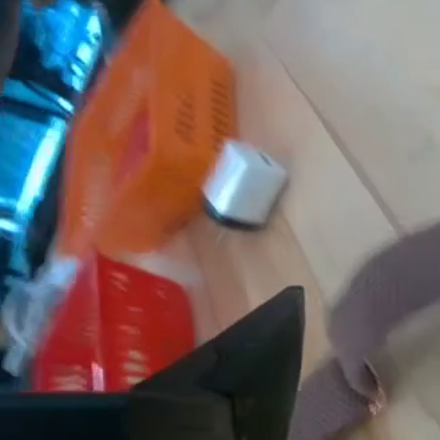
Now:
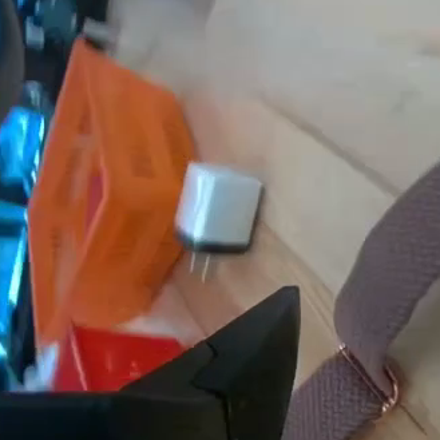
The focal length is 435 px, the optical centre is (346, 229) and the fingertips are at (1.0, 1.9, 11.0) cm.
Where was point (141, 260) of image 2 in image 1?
[165, 209]
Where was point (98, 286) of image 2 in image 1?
[123, 223]
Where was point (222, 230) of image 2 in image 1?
[243, 210]
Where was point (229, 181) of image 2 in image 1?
[258, 169]
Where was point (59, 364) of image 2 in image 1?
[77, 278]
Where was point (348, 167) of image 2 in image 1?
[363, 187]
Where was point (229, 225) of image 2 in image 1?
[250, 206]
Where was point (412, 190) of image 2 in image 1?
[414, 237]
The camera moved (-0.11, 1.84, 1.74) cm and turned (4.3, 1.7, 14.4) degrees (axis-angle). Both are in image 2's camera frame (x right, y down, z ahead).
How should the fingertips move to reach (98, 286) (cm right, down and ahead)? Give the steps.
Match in image 1: (123, 223)
Lens distortion: small
Corrected for the turn = (123, 223) rotated by (-4.3, -1.7, -14.4) degrees = (115, 314)
Disparity in y = 314 - 286 = 28 px
Pixels from centre = 314 - 229 = 85 px
Depth = (focal length * move down - pixels from centre * move ahead) / disparity = (435 * 1.84 - 85 * 1.74) / 28 = (800.4 - 147.9) / 28 = 652.5 / 28 = 23.3 cm
Right of the camera = (x - centre x) * depth / focal length = (98 - 346) * 23.3 / 435 = -13.3 cm
Down from the camera = (y - centre y) * depth / focal length = (286 - 229) * 23.3 / 435 = 3.1 cm
From the fingertips = (right, down, depth) - fingertips = (-13.3, 3.1, 23.3) - (1.0, 1.9, 11.0) = (-14.3, 1.2, 12.3) cm
Is that point where the fingertips would close? no
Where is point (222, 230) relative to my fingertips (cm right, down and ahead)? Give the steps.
Match in image 1: (243, 210)
Lens distortion: small
Corrected for the turn = (243, 210) rotated by (-4.3, -1.7, -14.4) degrees = (232, 270)
Disparity in y = 270 - 230 = 40 px
Pixels from centre = 270 - 229 = 41 px
Depth = (focal length * move down - pixels from centre * move ahead) / disparity = (435 * 1.84 - 41 * 1.74) / 40 = (800.4 - 71.34) / 40 = 729.06 / 40 = 18.2 cm
Right of the camera = (x - centre x) * depth / focal length = (222 - 346) * 18.2 / 435 = -5.2 cm
Down from the camera = (y - centre y) * depth / focal length = (230 - 229) * 18.2 / 435 = 0.0 cm
From the fingertips = (right, down, depth) - fingertips = (-5.2, 0.0, 18.2) - (1.0, 1.9, 11.0) = (-6.2, -1.9, 7.2) cm
Is that point where the fingertips would close? no
